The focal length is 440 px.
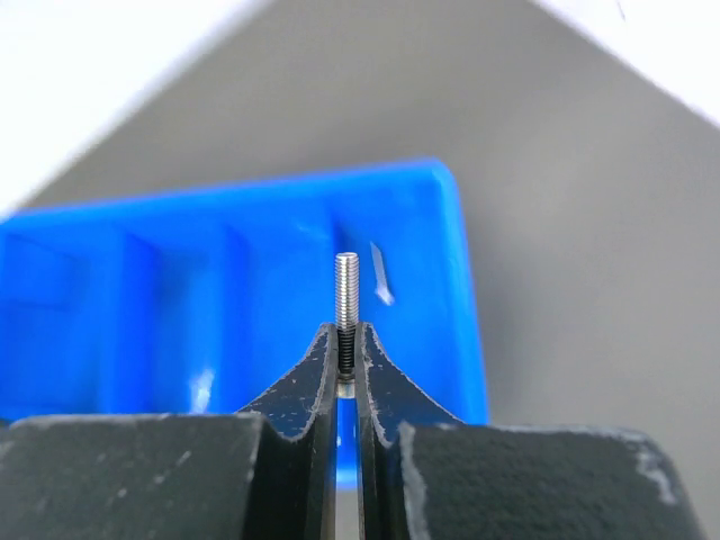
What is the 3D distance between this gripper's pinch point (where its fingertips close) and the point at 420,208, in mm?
210

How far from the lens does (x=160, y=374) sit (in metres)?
0.37

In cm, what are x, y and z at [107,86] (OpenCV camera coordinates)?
(-27.7, -20.6, 47.8)

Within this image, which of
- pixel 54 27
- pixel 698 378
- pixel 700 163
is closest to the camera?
pixel 698 378

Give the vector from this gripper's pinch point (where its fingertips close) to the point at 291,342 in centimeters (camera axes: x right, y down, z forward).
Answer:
(-5.2, 3.6, 21.4)

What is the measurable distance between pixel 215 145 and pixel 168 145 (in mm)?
50

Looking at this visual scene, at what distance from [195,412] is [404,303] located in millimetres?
192

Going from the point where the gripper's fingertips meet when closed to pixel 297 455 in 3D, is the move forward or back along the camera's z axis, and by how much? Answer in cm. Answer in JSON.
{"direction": "back", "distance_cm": 10.6}

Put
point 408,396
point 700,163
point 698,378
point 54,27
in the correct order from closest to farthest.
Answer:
point 408,396 < point 698,378 < point 700,163 < point 54,27

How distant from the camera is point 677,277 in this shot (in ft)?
1.12

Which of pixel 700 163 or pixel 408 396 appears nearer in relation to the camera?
pixel 408 396

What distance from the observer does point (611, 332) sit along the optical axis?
13.28 inches

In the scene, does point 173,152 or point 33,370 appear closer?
point 33,370

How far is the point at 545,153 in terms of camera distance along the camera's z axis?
38.2 centimetres

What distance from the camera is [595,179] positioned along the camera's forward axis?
0.37 meters

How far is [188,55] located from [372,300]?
332 millimetres

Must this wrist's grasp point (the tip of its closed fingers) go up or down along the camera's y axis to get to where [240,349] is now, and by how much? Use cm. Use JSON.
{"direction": "down", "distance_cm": 3.9}

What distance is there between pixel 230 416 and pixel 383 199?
0.973 ft

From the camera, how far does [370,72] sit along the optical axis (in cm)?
42.6

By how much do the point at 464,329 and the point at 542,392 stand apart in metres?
0.11

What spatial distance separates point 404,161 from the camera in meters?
0.40

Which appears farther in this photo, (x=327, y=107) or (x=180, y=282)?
(x=327, y=107)

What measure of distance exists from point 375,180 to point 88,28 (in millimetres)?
349

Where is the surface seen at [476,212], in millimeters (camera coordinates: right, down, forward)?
(99, -53, 376)

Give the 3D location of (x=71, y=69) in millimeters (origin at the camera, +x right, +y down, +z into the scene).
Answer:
(-293, -208, 443)

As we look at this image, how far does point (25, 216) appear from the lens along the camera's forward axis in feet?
1.09

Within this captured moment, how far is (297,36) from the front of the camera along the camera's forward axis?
1.471ft
